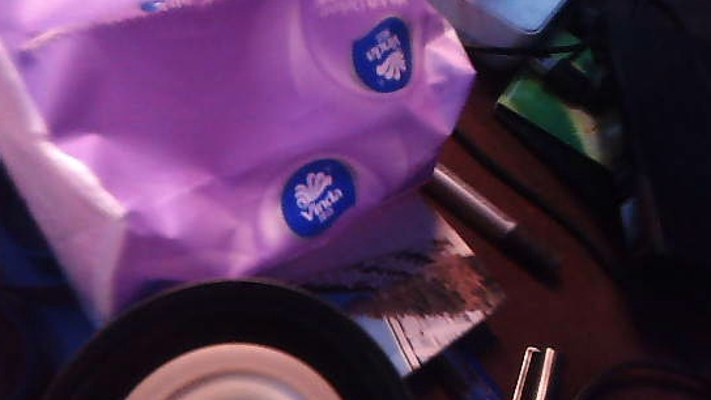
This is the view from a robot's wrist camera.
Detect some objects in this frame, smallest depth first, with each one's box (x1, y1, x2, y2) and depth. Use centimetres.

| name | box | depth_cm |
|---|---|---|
| book | [303, 216, 504, 375] | 21.2 |
| silver black pen | [423, 165, 559, 282] | 25.2 |
| black cable | [454, 128, 626, 284] | 27.2 |
| book | [495, 72, 626, 214] | 27.8 |
| black cable | [464, 42, 588, 58] | 29.9 |

